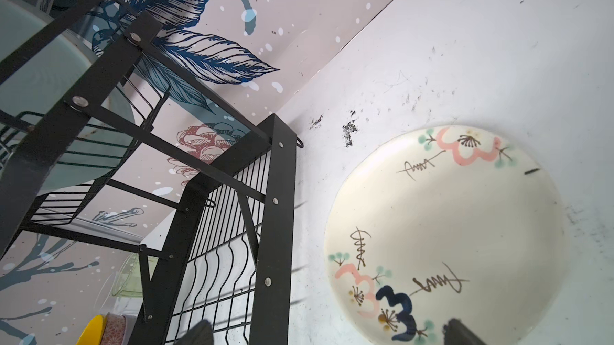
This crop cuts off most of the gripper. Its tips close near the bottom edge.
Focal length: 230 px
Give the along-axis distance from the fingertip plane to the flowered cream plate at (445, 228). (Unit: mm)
106 mm.
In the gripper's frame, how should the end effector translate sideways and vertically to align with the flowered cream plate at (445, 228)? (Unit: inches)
Right 4.1 in, then down 1.0 in.
